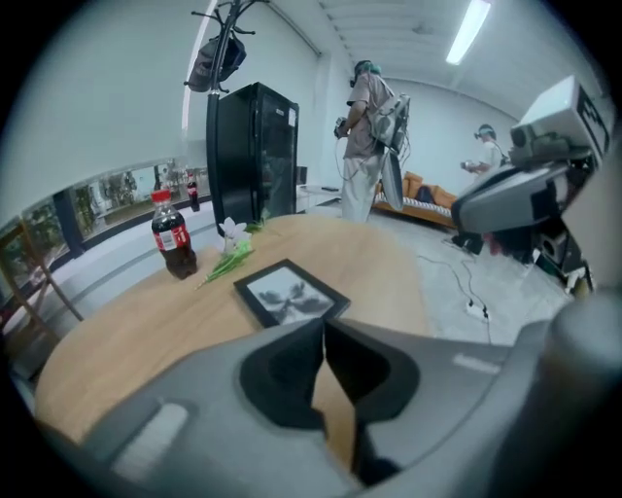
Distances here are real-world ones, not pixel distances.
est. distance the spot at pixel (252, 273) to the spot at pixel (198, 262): 0.13 metres
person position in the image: (369, 135)
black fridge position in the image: (252, 152)
